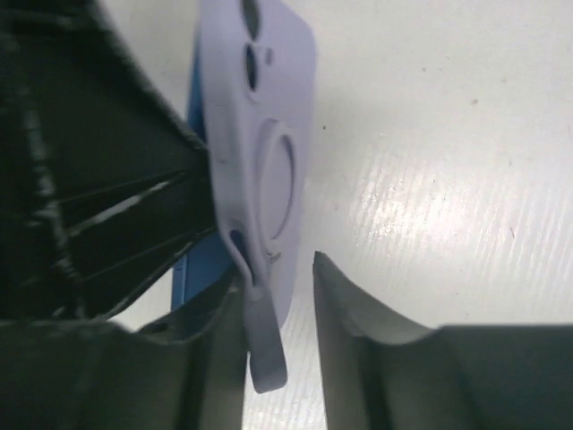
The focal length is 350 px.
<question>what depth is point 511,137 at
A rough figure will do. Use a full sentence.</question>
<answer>The distance between the lens and point 511,137 is 17cm.</answer>
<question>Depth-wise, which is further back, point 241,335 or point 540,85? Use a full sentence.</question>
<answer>Comparing how far point 241,335 and point 540,85 are from the camera, the farther is point 540,85.</answer>
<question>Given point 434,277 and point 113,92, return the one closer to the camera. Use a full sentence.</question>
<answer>Of point 434,277 and point 113,92, nearest the camera position is point 113,92.</answer>
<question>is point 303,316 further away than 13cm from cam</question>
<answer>Yep</answer>
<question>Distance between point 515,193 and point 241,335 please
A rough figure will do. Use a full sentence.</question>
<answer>In the real scene, point 515,193 and point 241,335 are separated by 16cm, point to point.</answer>
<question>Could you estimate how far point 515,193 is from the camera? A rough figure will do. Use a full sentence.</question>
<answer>From the viewpoint of this photo, point 515,193 is 17cm away.</answer>
